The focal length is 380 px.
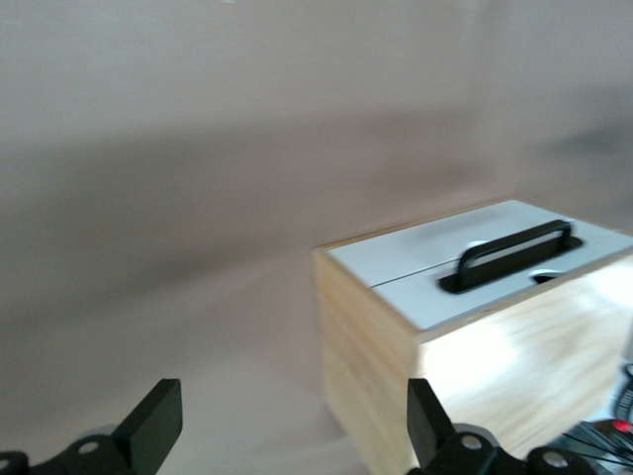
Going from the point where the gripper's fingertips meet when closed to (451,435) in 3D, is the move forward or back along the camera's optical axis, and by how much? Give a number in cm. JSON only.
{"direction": "back", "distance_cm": 5.4}

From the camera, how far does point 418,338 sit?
0.32 m

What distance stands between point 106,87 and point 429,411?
0.35 metres

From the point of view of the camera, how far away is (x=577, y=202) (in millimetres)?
704

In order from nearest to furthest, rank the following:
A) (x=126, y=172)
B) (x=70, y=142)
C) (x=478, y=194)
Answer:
1. (x=70, y=142)
2. (x=126, y=172)
3. (x=478, y=194)

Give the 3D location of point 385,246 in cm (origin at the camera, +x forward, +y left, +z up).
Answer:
(48.0, -8.2, -0.6)

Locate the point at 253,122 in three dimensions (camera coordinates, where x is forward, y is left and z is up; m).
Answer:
(0.395, 0.068, 0.123)

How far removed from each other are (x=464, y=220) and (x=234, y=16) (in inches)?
14.87

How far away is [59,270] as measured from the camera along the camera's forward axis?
0.36 meters

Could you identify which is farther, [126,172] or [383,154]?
[383,154]

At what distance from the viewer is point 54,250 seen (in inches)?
13.94

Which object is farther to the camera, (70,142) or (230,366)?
(230,366)

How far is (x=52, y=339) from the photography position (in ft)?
1.25

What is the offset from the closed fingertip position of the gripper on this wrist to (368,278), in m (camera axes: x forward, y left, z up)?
(0.251, -0.063, 0.023)

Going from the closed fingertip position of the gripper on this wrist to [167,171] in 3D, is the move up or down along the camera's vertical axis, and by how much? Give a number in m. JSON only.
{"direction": "up", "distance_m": 0.131}

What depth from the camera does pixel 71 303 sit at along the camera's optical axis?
377 mm

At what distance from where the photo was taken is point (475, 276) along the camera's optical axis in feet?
1.24

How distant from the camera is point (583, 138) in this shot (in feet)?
2.09

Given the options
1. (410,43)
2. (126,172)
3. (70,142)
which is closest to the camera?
(70,142)

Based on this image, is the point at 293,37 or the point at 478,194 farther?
the point at 478,194

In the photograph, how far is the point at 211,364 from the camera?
477 mm

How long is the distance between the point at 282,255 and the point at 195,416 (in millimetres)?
240

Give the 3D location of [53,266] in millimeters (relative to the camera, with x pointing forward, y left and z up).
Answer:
(358, 251, -23)

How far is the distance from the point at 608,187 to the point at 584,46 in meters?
0.31

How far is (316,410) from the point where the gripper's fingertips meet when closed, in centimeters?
47.4

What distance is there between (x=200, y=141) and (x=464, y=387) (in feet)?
1.15

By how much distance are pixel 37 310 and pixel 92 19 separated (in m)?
0.27
